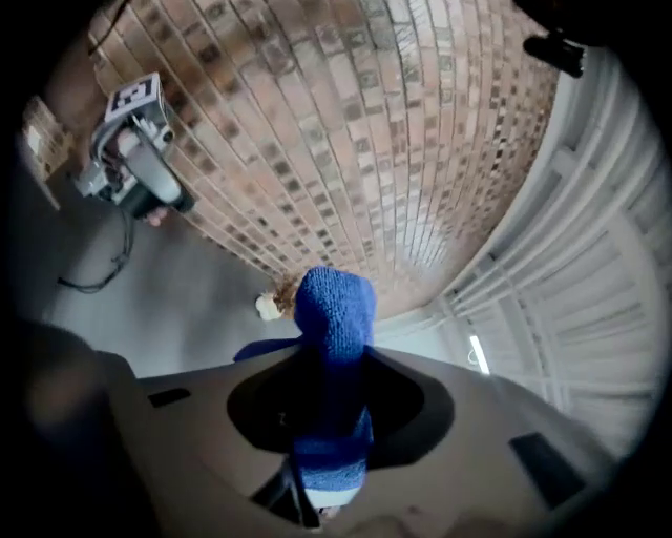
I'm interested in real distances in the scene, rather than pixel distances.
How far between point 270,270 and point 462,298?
2914mm

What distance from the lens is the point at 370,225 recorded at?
2.366 ft

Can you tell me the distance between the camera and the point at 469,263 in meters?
1.585

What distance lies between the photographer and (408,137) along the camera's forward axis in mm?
390

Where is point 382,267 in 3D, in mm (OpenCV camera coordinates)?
(341, 0, 1142)

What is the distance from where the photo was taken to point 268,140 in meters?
0.336

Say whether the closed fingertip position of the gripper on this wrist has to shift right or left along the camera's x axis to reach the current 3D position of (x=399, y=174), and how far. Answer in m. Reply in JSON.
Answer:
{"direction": "right", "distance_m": 0.238}

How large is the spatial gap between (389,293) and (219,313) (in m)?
1.687

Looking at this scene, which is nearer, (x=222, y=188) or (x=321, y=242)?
(x=222, y=188)

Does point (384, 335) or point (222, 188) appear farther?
point (384, 335)

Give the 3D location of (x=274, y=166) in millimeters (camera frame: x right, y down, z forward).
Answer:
(-184, -299, 404)

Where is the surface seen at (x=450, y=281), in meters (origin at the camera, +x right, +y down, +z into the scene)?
(1.738, 0.208, 2.095)

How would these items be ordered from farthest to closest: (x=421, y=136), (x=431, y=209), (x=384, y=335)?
(x=384, y=335) > (x=431, y=209) > (x=421, y=136)

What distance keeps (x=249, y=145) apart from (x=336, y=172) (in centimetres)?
27.3

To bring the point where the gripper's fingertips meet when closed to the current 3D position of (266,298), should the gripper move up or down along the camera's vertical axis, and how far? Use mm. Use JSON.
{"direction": "down", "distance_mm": 63}

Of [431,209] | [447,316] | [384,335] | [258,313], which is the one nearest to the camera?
[258,313]

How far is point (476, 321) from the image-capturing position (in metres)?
2.404

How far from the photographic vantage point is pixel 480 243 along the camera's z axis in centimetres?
119.4

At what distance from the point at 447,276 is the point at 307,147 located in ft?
7.194

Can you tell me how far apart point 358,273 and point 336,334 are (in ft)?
3.503

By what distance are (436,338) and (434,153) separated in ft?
12.366

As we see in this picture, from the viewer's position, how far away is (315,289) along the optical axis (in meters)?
0.095

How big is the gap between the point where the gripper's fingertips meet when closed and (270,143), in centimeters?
48.7

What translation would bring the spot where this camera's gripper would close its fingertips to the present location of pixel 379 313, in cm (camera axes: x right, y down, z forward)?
(78.5, 78.6, 264.2)

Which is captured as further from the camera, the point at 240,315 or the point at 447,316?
the point at 447,316

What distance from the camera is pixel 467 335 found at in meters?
2.388

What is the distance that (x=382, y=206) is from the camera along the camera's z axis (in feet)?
2.074
